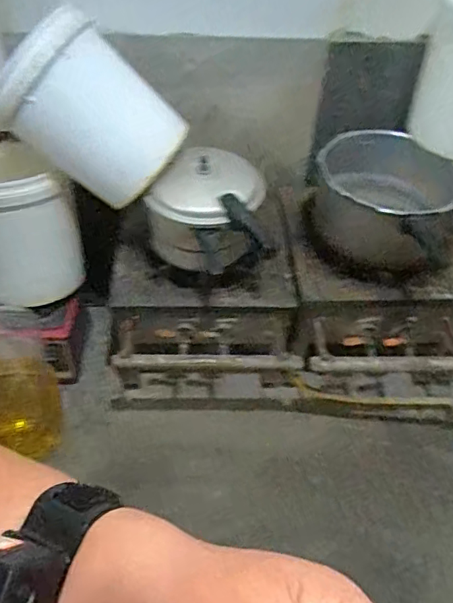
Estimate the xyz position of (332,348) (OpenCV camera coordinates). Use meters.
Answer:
(0.267, 0.117, 1.340)

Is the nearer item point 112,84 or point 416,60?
point 112,84

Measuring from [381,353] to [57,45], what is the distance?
1007mm

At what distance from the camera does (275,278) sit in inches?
51.27

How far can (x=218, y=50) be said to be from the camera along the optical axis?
4.442ft

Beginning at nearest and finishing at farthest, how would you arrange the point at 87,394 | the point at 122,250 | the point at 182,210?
the point at 182,210, the point at 122,250, the point at 87,394

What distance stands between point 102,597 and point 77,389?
1.377 m

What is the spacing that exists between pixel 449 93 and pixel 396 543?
1.159 m

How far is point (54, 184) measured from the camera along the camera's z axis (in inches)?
48.78

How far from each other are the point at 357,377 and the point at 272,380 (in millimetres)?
247

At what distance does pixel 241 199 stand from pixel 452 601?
1048 millimetres

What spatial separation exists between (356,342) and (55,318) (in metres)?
0.786

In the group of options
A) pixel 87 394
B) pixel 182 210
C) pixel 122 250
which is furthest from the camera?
pixel 87 394

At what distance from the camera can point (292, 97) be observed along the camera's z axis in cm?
148.9

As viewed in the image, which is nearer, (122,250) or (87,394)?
(122,250)

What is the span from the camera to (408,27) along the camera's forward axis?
4.962 feet

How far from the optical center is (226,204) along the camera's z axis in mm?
1198

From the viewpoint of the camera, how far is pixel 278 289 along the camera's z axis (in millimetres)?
1303

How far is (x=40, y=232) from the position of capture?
1.296 metres

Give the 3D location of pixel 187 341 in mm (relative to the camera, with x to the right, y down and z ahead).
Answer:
(-96, 97, 1309)

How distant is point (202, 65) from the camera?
137.0 cm

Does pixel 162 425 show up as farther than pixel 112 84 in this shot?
Yes

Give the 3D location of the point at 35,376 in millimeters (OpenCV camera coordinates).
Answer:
(-522, 205, 1440)
